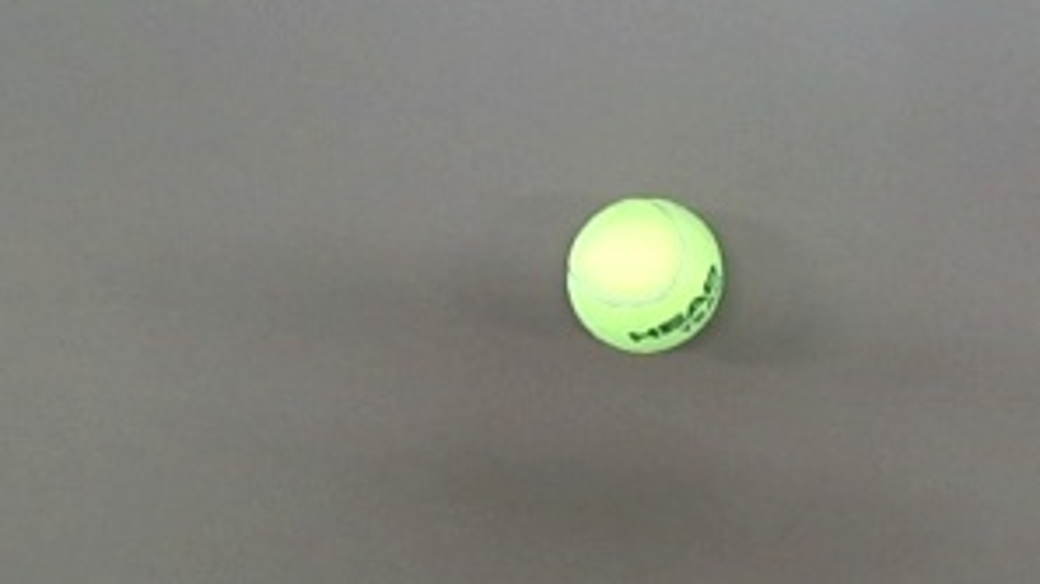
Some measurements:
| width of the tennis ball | 65 mm. |
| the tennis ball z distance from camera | 562 mm. |
